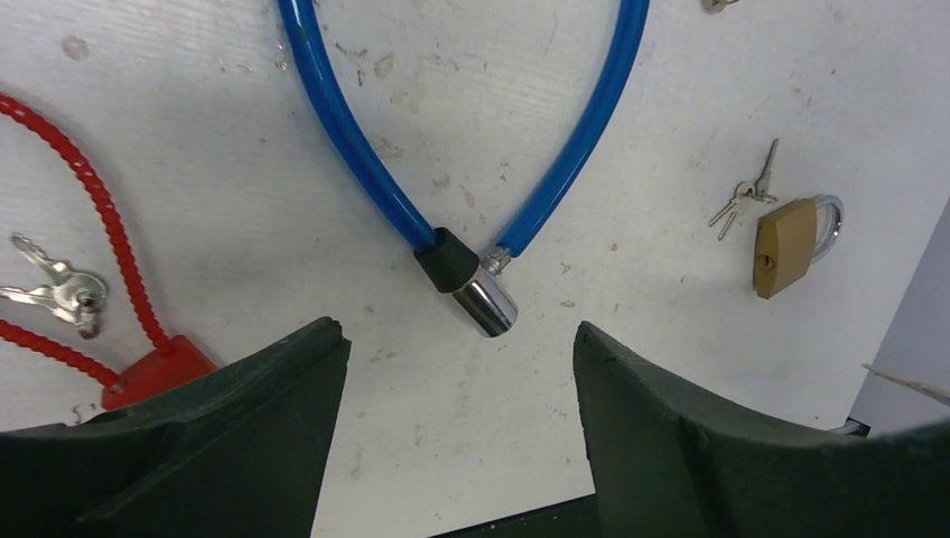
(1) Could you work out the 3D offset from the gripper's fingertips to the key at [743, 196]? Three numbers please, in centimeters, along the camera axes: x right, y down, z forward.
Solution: (19.6, -7.2, 19.0)
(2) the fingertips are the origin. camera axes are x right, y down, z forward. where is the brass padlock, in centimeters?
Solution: (24.4, -3.6, 21.1)
